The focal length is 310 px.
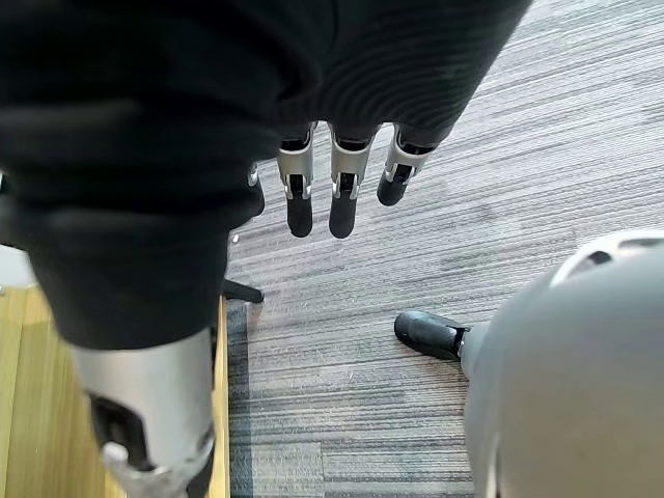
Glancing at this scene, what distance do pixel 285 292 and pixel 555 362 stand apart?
53.9cm

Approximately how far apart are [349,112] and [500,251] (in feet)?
1.734

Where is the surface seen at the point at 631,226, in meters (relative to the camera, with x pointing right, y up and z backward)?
(0.459, 0.050, -0.466)

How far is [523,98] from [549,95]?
0.131ft

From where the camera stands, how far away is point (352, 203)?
0.511 feet

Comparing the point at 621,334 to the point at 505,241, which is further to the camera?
the point at 505,241

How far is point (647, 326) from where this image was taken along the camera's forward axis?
100 mm

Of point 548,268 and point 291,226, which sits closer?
point 291,226

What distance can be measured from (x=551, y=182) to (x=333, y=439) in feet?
1.856

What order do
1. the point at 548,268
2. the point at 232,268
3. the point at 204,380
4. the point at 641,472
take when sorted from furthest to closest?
the point at 232,268, the point at 548,268, the point at 641,472, the point at 204,380

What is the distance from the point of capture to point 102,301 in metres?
0.047

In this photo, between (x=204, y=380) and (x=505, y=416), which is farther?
(x=505, y=416)

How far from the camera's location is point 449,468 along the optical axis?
1.558ft

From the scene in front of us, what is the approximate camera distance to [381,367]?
1.773ft

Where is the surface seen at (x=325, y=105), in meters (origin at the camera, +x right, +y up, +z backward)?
(0.000, 0.035, -0.071)

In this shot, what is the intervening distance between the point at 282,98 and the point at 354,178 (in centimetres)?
8.2

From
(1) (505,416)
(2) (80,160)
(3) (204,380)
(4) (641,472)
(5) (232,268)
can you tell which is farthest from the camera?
(5) (232,268)

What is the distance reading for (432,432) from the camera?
0.494 metres

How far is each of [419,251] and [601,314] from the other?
455 millimetres

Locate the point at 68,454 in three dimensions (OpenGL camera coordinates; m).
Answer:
(-0.261, -0.199, -0.315)

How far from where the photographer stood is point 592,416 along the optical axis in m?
0.108

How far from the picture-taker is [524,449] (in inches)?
5.12

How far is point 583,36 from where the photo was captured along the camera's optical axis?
55.0cm
